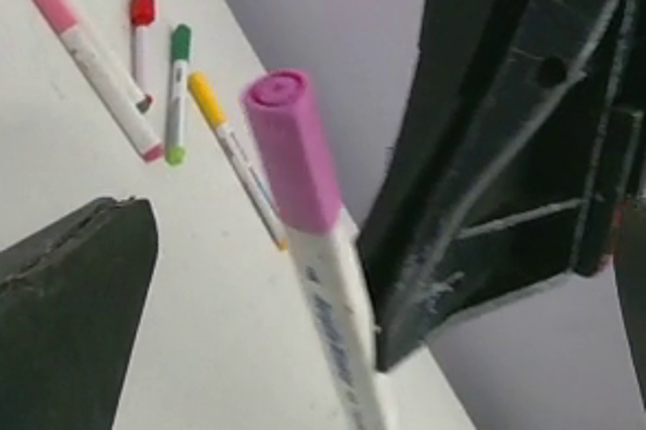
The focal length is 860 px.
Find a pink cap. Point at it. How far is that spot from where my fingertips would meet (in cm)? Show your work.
Where the fingertips would meet: at (377, 216), depth ≈ 14.9 cm
Pink cap: at (280, 102), depth ≈ 14.3 cm
Forward = object depth - fingertip depth = 14.3 - 14.9 = -0.6 cm
Right of the fingertips ≈ -1.6 cm
Down from the fingertips ≈ -2.0 cm
Straight-line distance = √(forward² + right² + down²) = √((-0.6)² + (-1.6)² + (-2.0)²) = 2.6 cm
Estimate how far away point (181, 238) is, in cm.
50.6
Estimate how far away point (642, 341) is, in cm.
13.0
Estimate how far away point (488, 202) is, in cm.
21.9
